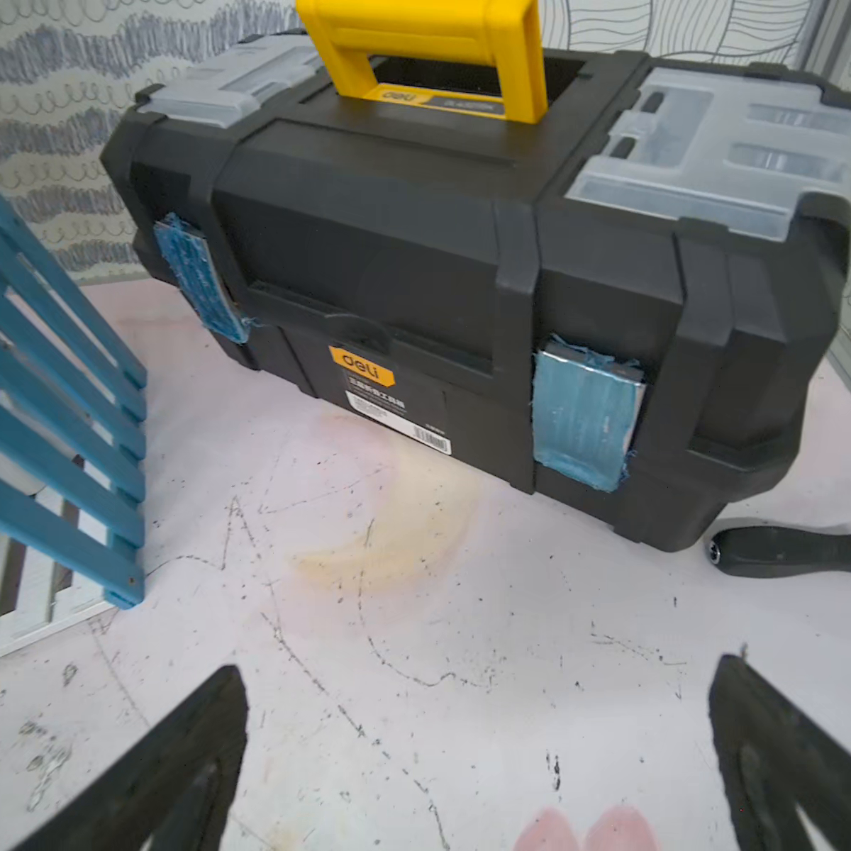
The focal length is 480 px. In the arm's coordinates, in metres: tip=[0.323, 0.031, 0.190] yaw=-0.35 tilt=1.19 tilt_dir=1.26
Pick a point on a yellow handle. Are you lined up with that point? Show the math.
Yellow handle: pixel (452, 30)
Going straight down, the gripper lands at: (503, 794)
Offset right in the image ≈ -0.008 m
Offset up in the image ≈ 0.226 m
Image right, in the arm's axes = (cos(yaw), sin(yaw)) = (cos(-0.35), sin(-0.35)) = (0.939, -0.343)
Image up, in the arm's axes = (-sin(yaw), cos(yaw)) = (0.343, 0.939)
Move = offset right × image right + offset up × image up = -0.008 × (0.939, -0.343) + 0.226 × (0.343, 0.939) = (0.070, 0.215) m
New position = tip + move = (0.323, 0.031) + (0.070, 0.215) = (0.393, 0.246) m
Distance to move = √(0.070² + 0.215²) = 0.226 m
Lined up (within 0.02 m)? 0.226 ≥ 0.02, so no
